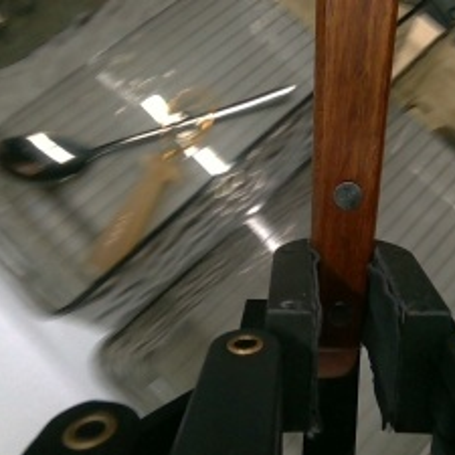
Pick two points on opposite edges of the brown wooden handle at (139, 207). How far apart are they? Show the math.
True span ~ 8.3 cm
Endpoints: (99, 270), (172, 156)
Span in pixels = sqrt((172 - 99)**2 + (270 - 156)**2) = 135 px
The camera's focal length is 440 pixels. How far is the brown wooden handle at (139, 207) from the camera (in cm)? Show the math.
Depth = focal length * true span / span in pixels = 440 * 8.3 / 135 = 27.1 cm
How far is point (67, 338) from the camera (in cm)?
24.2
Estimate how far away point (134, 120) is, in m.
0.284
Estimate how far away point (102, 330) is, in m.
0.245
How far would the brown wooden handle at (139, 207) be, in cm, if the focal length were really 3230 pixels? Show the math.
Depth = focal length * true span / span in pixels = 3230 * 8.3 / 135 = 198.6 cm
